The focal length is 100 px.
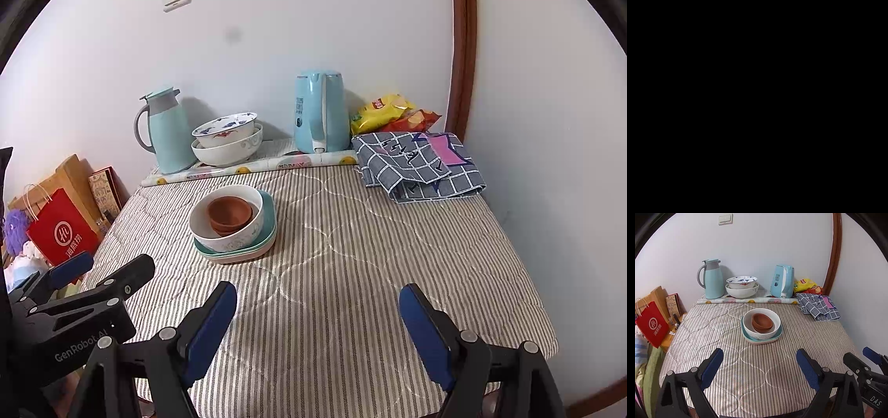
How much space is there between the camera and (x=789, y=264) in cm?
57.2

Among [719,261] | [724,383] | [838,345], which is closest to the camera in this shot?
[724,383]

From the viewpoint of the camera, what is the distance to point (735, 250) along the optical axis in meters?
0.480

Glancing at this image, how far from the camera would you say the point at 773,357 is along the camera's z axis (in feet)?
0.984

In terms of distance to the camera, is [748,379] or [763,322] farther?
[763,322]

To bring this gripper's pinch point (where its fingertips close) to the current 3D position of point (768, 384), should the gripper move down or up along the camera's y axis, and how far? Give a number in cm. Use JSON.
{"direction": "down", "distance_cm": 14.1}

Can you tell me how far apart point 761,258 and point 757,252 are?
0.053 meters

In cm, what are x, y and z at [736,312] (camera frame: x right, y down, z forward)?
(-11.4, -4.9, 45.7)

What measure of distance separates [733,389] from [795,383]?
0.589 ft

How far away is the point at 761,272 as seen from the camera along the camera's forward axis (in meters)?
0.600

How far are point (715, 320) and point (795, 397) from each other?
43.0 cm

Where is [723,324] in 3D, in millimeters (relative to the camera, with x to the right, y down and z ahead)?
(-155, 8, 396)

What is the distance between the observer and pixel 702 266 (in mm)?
404

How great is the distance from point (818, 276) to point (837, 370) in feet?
2.299

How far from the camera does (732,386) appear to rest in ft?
0.724

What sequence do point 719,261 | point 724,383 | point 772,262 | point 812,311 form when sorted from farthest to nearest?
point 772,262 → point 719,261 → point 812,311 → point 724,383

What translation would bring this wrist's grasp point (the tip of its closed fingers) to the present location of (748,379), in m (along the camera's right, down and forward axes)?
(-0.032, 0.127, 0.112)

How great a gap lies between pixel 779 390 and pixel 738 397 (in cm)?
11.5

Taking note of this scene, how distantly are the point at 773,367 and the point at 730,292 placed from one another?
16.43 inches

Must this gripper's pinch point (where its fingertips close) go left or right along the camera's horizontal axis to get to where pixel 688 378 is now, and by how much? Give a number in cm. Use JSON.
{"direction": "left", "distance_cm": 6.0}

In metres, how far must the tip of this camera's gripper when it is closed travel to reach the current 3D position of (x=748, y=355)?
0.187

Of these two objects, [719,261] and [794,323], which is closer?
[794,323]

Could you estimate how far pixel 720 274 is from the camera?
1.614ft

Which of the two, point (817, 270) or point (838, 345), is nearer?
point (838, 345)

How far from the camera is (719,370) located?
0.819 ft

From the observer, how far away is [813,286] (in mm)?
557

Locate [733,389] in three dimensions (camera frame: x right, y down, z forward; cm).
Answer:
(-7.3, 18.6, 21.4)
